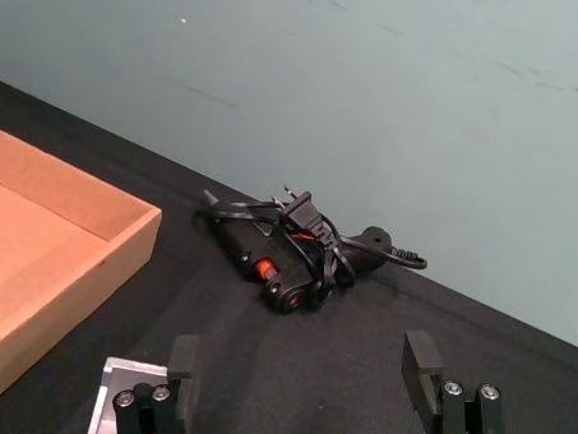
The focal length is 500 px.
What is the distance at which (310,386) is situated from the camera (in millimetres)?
283

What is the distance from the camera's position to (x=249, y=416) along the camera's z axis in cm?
25.3

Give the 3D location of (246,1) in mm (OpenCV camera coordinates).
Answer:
(-56, -287, 651)

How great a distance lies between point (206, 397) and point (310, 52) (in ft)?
1.691

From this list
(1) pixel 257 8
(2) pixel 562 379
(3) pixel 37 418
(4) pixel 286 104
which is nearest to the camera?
(3) pixel 37 418

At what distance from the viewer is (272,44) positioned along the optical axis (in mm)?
667

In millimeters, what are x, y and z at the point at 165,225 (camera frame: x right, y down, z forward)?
(-89, 6, 358)

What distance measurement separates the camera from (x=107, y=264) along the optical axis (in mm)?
259

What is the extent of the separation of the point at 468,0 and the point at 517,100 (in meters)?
0.135

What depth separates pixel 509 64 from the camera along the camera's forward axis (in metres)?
0.606

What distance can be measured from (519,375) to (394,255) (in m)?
0.120

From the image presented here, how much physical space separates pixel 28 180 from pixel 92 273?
116mm

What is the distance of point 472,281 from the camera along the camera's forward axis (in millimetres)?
746

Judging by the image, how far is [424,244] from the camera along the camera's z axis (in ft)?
2.430

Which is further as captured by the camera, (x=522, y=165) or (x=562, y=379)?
(x=522, y=165)

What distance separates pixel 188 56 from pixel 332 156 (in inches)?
9.92

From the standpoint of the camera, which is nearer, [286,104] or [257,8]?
[257,8]

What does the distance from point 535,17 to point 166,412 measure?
24.14 inches

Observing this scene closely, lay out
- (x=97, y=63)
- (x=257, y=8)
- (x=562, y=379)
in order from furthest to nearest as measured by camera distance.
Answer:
1. (x=97, y=63)
2. (x=257, y=8)
3. (x=562, y=379)

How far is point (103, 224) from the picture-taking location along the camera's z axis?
0.315 meters

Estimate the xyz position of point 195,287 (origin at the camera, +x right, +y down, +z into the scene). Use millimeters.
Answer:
(-59, 44, 315)

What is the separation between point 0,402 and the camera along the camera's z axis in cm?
21.3
